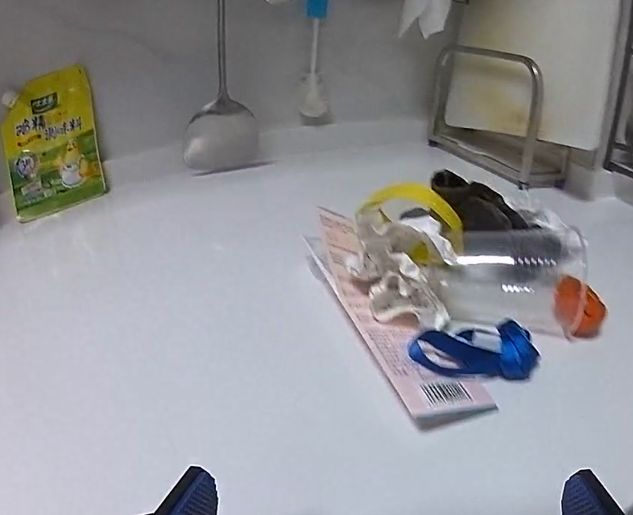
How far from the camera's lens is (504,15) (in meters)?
0.522

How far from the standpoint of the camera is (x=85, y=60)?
49.1cm

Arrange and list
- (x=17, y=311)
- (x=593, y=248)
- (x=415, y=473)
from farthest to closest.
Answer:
(x=593, y=248) > (x=17, y=311) > (x=415, y=473)

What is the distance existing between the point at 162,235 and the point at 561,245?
34.1 centimetres

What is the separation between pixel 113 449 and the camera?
198 millimetres

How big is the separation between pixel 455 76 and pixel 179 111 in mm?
394

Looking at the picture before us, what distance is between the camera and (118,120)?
54.1 cm

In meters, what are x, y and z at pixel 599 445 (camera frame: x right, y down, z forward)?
(0.142, 0.091, 0.183)

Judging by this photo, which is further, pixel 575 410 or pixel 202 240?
pixel 202 240

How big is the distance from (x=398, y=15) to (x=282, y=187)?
1.071 ft

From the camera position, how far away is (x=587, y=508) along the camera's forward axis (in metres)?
0.078

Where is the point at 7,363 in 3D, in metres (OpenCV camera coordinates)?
(-0.220, 0.059, 0.260)

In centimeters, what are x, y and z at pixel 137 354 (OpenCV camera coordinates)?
(-11.2, 5.5, 26.3)

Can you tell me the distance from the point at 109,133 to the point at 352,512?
21.57 inches

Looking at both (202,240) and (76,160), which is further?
(76,160)

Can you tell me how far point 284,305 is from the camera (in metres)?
0.305

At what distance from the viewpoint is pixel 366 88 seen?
0.646 m

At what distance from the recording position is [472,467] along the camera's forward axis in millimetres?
180

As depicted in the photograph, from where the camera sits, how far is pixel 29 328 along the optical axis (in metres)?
0.296

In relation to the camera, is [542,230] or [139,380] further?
[542,230]

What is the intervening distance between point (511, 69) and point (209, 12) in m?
0.387

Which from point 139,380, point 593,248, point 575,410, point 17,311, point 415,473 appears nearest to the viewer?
point 415,473

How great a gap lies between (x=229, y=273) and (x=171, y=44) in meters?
0.363
